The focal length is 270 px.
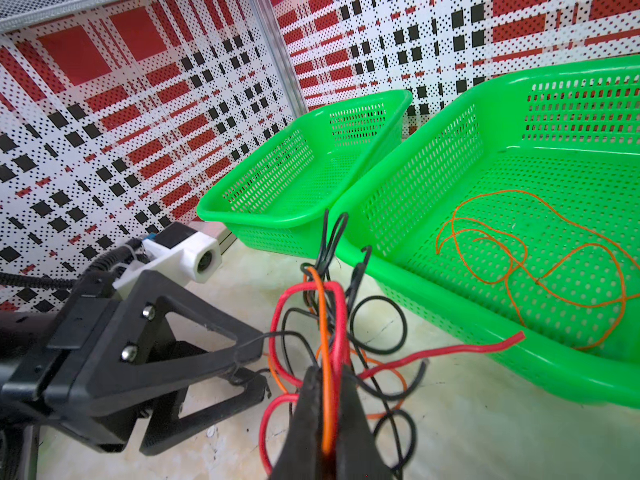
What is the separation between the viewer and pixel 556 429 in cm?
17.4

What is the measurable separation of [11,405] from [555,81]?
1.810 feet

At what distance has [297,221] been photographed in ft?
0.972

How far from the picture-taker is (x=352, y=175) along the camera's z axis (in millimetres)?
314

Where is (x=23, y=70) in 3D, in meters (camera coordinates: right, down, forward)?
(-0.479, -0.254, 0.438)

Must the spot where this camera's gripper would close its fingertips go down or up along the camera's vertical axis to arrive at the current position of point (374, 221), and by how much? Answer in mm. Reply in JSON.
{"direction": "up", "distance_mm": 70}

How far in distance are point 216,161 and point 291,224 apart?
0.473m

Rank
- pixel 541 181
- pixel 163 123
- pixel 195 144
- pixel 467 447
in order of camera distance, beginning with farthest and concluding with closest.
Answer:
pixel 195 144 → pixel 163 123 → pixel 541 181 → pixel 467 447

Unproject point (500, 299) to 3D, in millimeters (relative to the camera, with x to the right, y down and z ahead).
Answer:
(166, 51, 245)

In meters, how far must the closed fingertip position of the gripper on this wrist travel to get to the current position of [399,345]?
0.173

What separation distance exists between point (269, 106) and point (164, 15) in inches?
10.93

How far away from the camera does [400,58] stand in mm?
540

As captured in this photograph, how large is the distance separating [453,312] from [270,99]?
74.0 cm

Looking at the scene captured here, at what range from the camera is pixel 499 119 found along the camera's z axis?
0.386 m

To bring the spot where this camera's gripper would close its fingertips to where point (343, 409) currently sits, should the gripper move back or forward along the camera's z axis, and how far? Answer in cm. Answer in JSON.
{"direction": "back", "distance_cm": 2.1}

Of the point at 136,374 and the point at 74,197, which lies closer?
the point at 136,374

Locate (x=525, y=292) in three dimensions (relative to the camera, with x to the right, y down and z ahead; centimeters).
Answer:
(18.7, 4.4, 24.2)

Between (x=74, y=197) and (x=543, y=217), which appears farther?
(x=74, y=197)

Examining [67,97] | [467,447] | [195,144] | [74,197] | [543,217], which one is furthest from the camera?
[195,144]

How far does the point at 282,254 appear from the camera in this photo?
1.384 ft

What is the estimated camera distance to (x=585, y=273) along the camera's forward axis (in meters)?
0.233

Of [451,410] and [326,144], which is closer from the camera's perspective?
[451,410]

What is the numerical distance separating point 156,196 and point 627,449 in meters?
0.738

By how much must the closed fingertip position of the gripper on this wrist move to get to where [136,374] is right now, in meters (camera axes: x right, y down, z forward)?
(-0.090, 0.010, 0.034)

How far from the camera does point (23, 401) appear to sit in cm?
12.2

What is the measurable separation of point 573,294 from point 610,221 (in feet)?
0.325

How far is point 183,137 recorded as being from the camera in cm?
61.6
